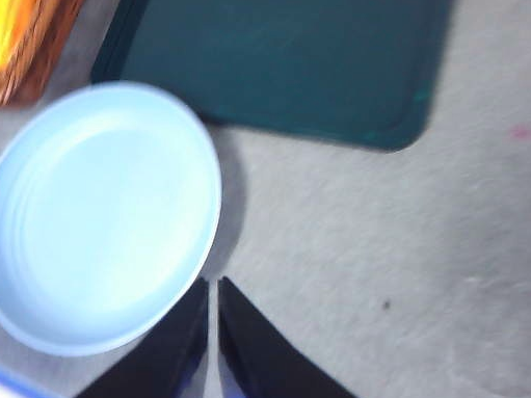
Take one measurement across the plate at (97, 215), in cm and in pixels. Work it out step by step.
True size ≈ 19.7 cm
Edge pixels: (3, 325), (190, 111)
Size in pixels = sqrt((190 - 3)^2 + (325 - 111)^2) = 284 px
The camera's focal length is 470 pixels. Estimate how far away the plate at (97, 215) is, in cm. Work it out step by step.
Distance = focal length * true size / size in pixels = 470 * 19.7 / 284 = 32.6 cm
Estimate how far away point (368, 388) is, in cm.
26.3
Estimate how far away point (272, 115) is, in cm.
33.3
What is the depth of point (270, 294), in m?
0.297
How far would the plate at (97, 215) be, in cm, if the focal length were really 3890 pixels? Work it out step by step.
Distance = focal length * true size / size in pixels = 3890 * 19.7 / 284 = 269.8 cm
